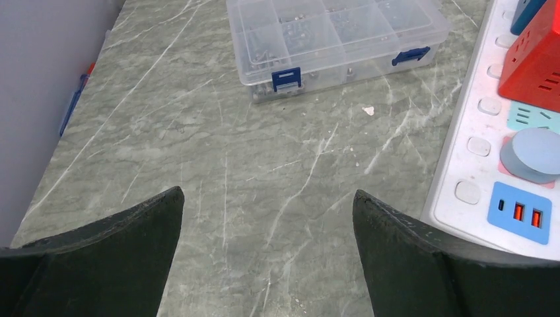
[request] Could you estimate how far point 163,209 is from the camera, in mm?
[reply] 122 millimeters from the camera.
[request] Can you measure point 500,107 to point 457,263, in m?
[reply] They're about 0.224 meters apart.
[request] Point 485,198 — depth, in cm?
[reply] Depth: 19.1 centimeters.
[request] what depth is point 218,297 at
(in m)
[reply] The depth is 0.207 meters.
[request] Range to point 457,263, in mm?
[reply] About 61 millimeters from the camera.
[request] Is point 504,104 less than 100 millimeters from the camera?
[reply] no
